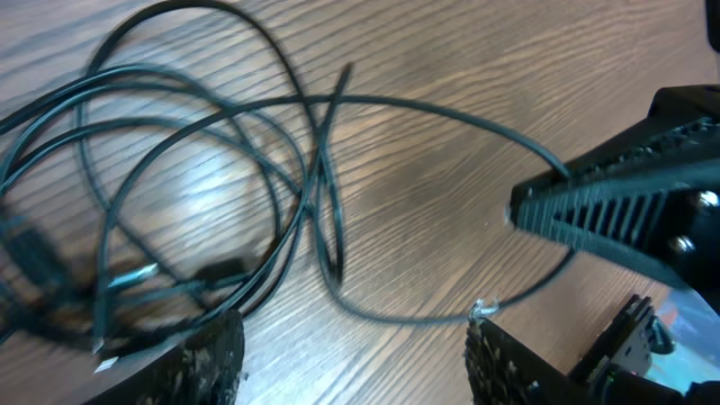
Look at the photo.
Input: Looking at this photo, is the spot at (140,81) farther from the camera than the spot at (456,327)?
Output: No
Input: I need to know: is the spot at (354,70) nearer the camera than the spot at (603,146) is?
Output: No
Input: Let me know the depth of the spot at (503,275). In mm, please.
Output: 366 mm
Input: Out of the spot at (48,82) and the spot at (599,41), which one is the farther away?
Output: The spot at (599,41)
